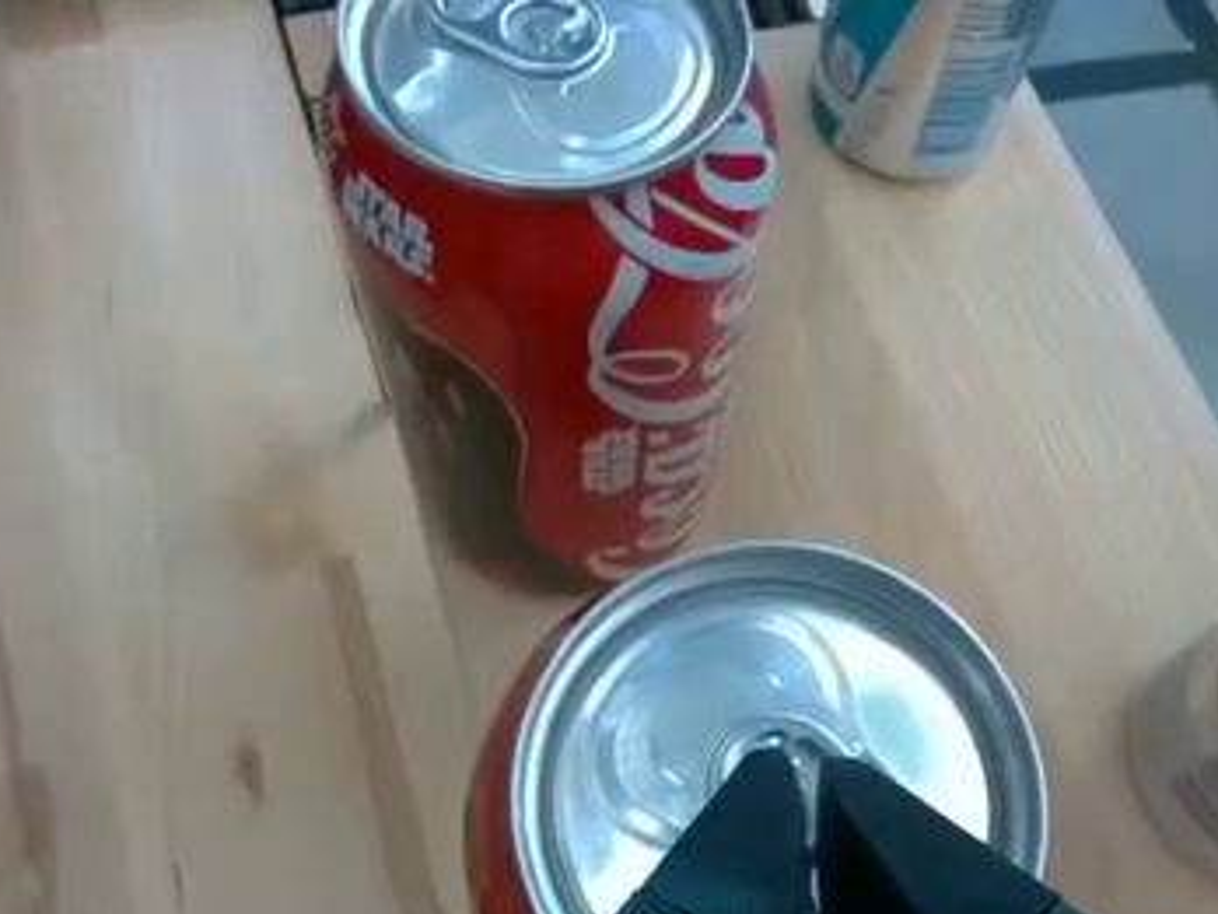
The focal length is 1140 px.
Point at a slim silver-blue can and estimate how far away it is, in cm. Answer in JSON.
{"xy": [925, 57], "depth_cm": 26.4}
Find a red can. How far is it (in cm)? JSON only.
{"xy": [544, 124], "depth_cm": 14.3}
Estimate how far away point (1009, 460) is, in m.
0.276
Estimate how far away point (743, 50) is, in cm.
15.2
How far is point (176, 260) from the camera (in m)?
0.447
